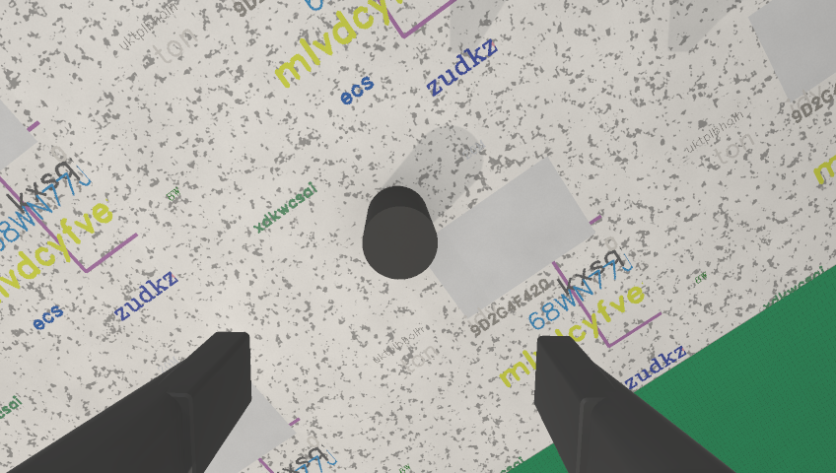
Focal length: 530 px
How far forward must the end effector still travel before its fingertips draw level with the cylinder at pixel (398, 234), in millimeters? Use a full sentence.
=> The along-axis distance from the fingertips to the cylinder at pixel (398, 234) works out to 102 millimeters.
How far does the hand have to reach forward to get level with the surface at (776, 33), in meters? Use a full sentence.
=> The remaining forward travel before the fingers are even with the surface at (776, 33) is 0.161 meters.
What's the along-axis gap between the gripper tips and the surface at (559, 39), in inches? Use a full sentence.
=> In the gripper's forward direction, the gap from the tips to the surface at (559, 39) measures 6.1 inches.
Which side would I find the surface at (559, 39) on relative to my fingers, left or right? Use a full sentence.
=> To grasp the surface at (559, 39), the jaws have to slide right.
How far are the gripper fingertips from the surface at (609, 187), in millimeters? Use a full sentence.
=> Distance from the claw tips to the surface at (609, 187) is estimated at 202 millimeters.
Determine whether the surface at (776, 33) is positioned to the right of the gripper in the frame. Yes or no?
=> Yes.
